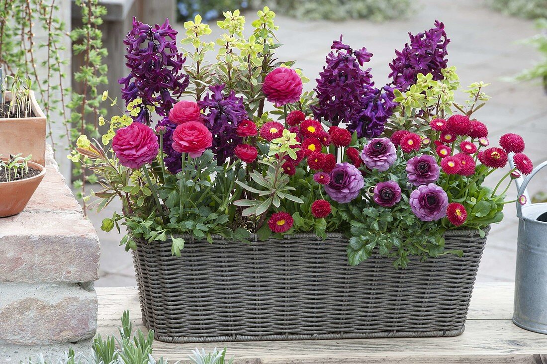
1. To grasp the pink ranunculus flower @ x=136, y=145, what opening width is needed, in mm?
70 millimeters
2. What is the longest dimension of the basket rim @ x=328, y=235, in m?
0.597 meters
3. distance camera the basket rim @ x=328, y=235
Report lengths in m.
1.757 meters
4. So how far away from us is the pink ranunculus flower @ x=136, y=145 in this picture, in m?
1.637 meters
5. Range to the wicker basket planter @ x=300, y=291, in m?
1.792 meters
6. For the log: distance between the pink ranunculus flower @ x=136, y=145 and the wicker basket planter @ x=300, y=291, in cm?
38.6 centimeters
